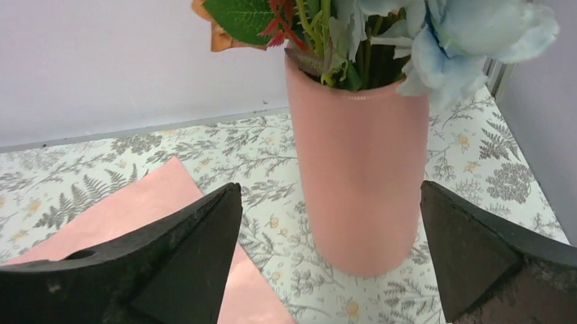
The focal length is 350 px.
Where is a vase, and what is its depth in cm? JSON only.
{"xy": [358, 130], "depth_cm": 20.4}
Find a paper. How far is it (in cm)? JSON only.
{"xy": [255, 317], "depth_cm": 37.9}
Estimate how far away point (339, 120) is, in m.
0.20
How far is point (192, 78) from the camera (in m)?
0.51
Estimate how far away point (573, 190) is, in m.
0.42
